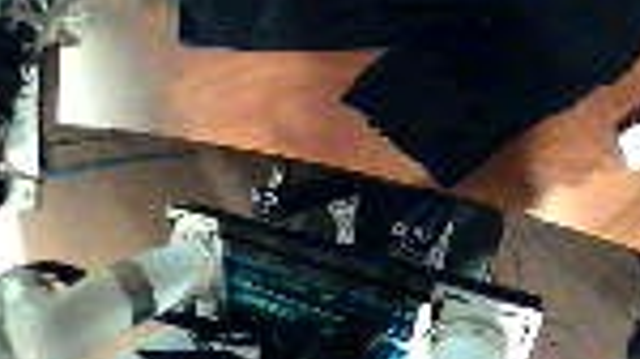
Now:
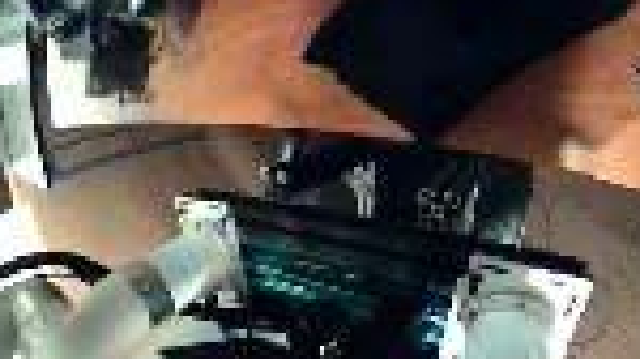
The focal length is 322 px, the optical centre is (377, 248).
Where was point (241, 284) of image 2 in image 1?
[220, 296]
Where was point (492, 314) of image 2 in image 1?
[452, 339]
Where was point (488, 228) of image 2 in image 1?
[458, 263]
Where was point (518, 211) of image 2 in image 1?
[488, 250]
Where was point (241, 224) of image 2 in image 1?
[226, 239]
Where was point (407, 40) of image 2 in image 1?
[393, 93]
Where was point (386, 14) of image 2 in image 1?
[377, 69]
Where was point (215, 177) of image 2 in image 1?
[205, 193]
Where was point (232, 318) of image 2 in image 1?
[208, 328]
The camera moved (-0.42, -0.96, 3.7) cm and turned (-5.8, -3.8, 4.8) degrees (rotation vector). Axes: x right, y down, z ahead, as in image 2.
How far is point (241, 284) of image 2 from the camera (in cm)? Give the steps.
Same point in image 1: (220, 296)
Lens distortion: too large to triangulate
Depth ≈ 50.3 cm
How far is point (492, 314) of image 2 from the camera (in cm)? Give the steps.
Same point in image 1: (452, 339)
Lens distortion: small
Corrected for the turn = (452, 339) rotated by (5.8, 3.8, -4.8) degrees = (479, 299)
Shift in y = 299 − 314 = -15 px
Pixels from centre = 299 − 248 = 51 px
Depth = (focal length × move down − pixels from centre × move ahead) / shift = (322 × (-0.96) − 51 × 3.7) / (-15) = (-309.12 − 188.7) / (-15) = -497.82 / (-15) = 33.2 cm
